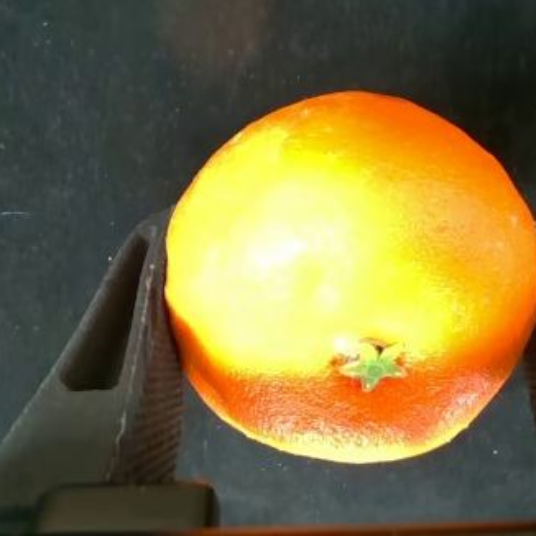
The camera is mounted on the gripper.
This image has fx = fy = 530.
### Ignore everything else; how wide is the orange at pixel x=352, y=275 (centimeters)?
6.3 cm

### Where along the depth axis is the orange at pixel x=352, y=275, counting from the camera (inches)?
3.0 in

